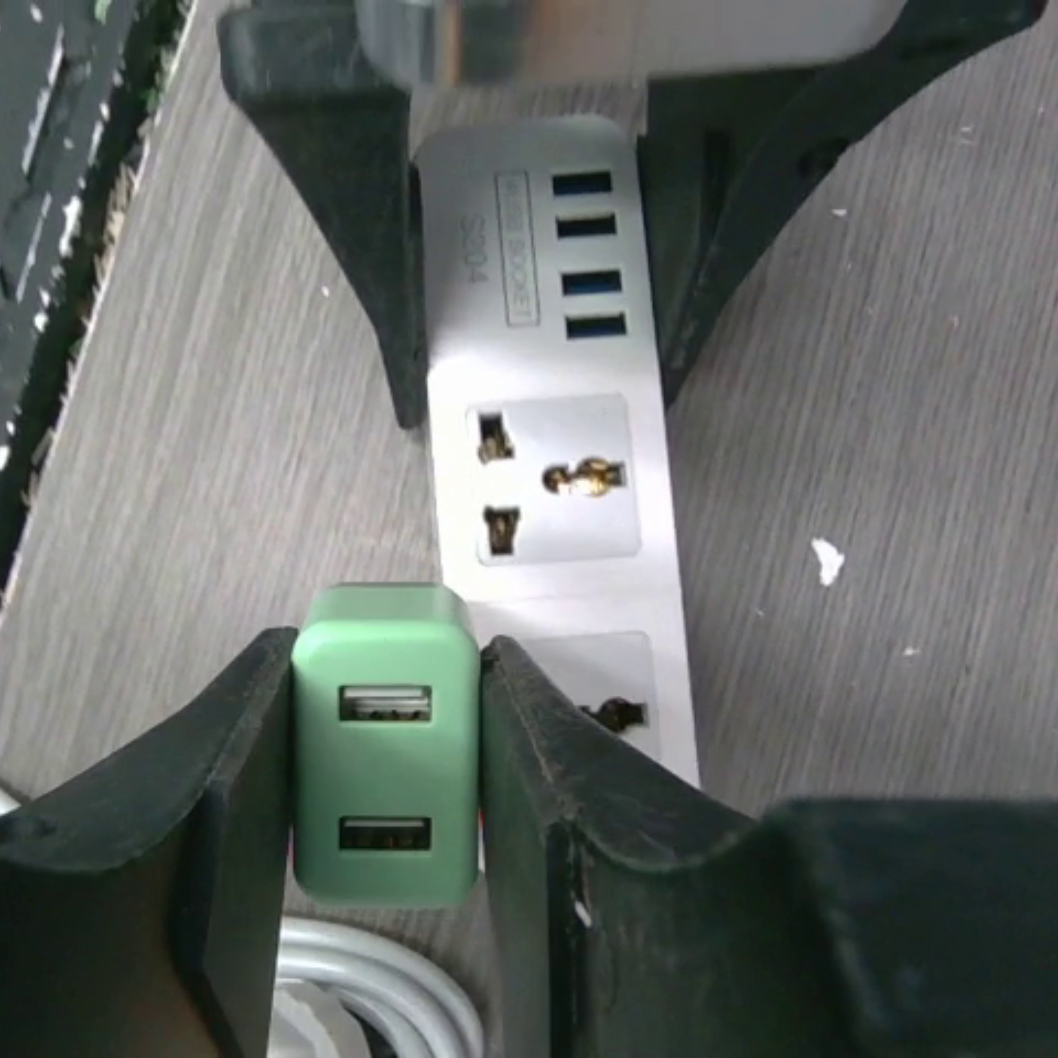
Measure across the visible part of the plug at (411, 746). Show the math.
Physical size ≈ 2.4 cm
Opposite edges: (294, 746), (477, 746)
Size in pixels = 477 − 294 = 183 px
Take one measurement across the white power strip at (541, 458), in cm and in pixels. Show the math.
Physical size ≈ 4.9 cm
Opposite edges: (432, 469), (667, 447)
Size in pixels = √((667 − 432)² + (469 − 447)²) = 236 px
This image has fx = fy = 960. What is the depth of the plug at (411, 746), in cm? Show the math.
Depth = focal length × physical size ÷ size in pixels = 960 × 2.4 ÷ 183 = 12.6 cm
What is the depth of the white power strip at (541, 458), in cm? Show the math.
Depth = focal length × physical size ÷ size in pixels = 960 × 4.9 ÷ 236 = 19.9 cm
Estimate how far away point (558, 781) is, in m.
0.088
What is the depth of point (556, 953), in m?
0.078
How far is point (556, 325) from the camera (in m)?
0.199
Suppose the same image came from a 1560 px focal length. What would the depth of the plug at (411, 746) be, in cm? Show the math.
Depth = focal length × physical size ÷ size in pixels = 1560 × 2.4 ÷ 183 = 20.5 cm
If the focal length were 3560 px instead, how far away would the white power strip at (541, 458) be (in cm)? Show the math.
Depth = focal length × physical size ÷ size in pixels = 3560 × 4.9 ÷ 236 = 73.9 cm
